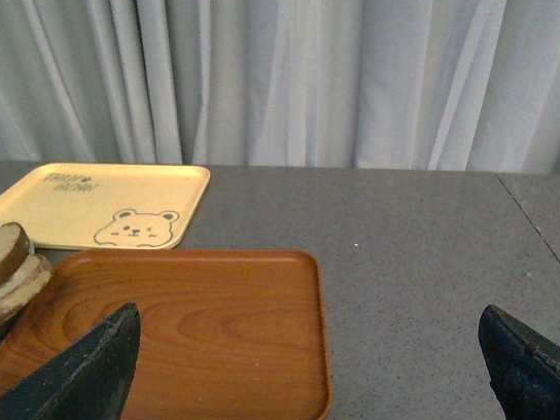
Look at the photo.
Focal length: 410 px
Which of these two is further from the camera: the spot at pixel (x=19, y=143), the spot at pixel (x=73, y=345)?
the spot at pixel (x=19, y=143)
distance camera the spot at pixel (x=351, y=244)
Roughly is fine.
523 millimeters
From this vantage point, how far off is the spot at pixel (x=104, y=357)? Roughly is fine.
79 millimeters
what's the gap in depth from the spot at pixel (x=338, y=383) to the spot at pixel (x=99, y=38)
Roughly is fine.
261 millimeters
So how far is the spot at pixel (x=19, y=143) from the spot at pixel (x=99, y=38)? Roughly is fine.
274 millimeters
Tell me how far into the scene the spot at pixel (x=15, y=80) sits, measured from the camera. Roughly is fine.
689 millimeters
